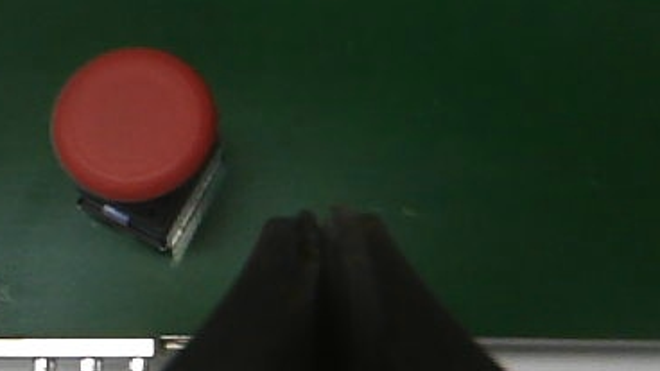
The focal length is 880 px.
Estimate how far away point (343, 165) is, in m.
0.288
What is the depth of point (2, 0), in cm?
29.6
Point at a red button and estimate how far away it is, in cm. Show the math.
Location: (133, 117)
Edges: (52, 125), (216, 125)
Size in the image = 216 − 52 = 164 px
Real size ≈ 4.1 cm
Distance from the camera = focal length × real size ÷ size in the image = 880 × 4.1 ÷ 164 = 22.0 cm
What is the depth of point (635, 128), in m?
0.301
